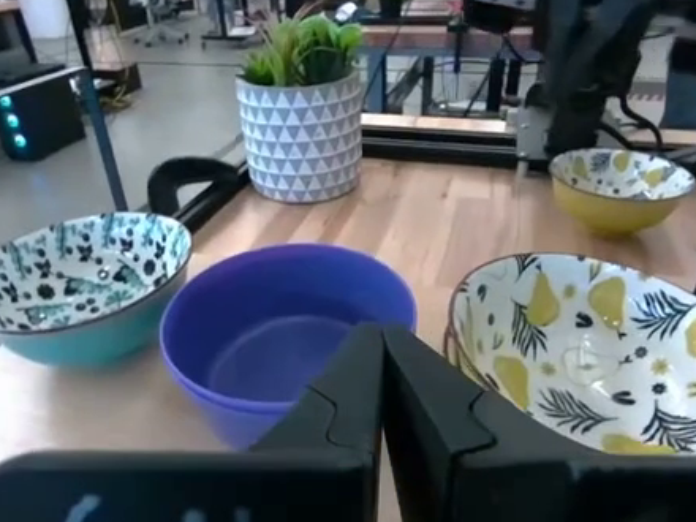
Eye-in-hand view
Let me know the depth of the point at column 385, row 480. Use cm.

Approximately 24.6 cm

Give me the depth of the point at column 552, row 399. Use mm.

Approximately 231 mm

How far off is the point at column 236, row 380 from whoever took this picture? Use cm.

Approximately 27.6 cm

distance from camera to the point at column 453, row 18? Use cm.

Approximately 165.6 cm

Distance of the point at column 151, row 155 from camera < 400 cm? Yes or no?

Yes

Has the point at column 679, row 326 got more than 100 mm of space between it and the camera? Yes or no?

Yes

